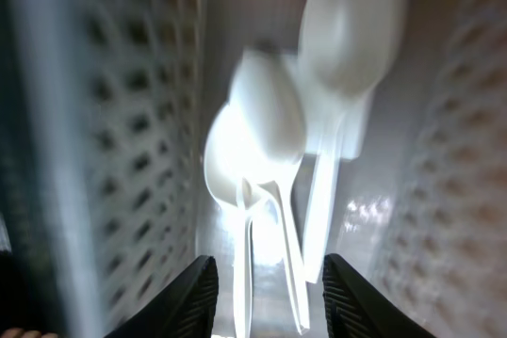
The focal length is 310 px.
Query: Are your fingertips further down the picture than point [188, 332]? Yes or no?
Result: No
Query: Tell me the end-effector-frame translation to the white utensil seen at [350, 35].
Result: 1.5 inches right, 2.7 inches up, 3.0 inches forward
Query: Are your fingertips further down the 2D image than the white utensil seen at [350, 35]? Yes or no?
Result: Yes
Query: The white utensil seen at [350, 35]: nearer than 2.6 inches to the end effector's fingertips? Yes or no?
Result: No
